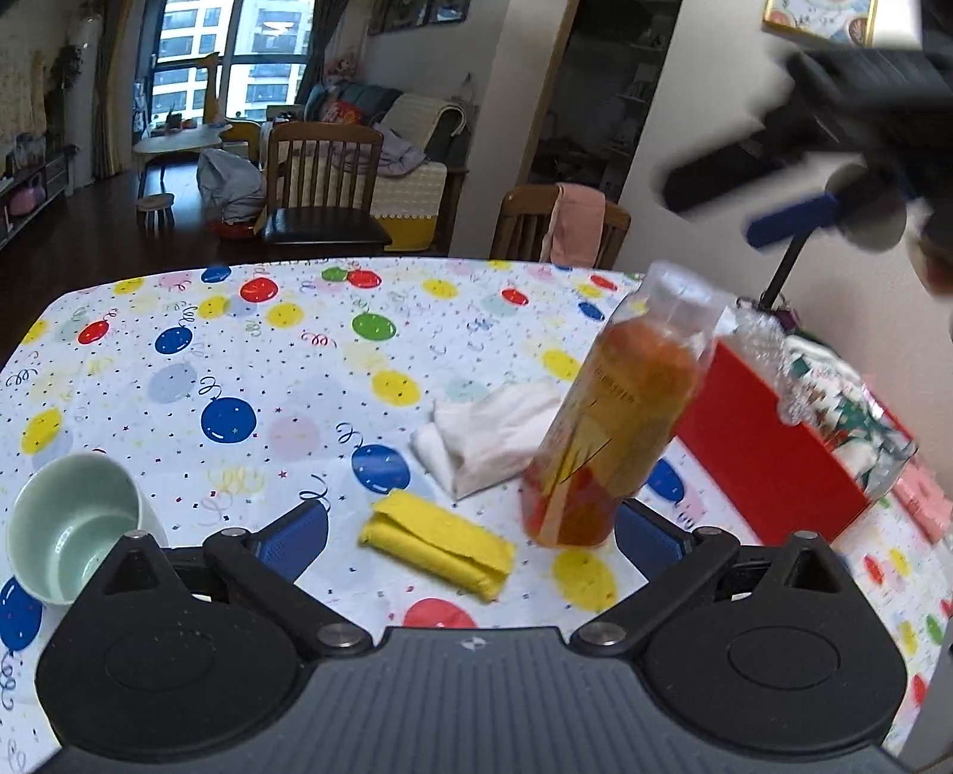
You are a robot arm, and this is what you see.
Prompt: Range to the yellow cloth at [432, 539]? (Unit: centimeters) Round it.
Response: 24 cm

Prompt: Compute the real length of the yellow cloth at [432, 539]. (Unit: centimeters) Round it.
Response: 8 cm

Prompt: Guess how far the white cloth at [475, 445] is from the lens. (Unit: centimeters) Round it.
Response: 30 cm

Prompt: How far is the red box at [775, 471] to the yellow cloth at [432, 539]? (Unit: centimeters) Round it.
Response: 28 cm

